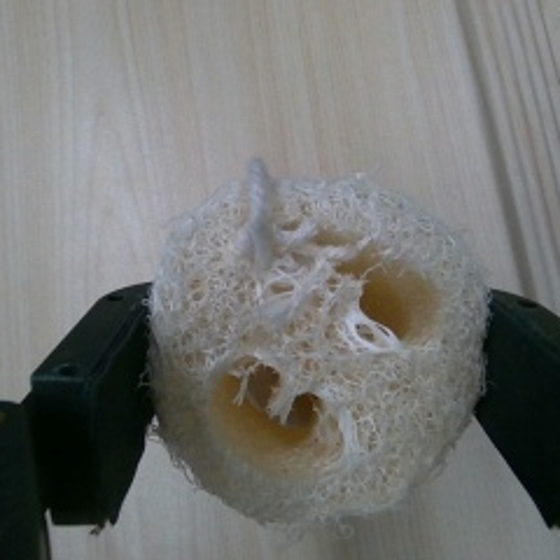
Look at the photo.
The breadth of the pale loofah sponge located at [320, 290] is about 0.048 m.
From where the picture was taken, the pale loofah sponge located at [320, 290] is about 0.071 m away.
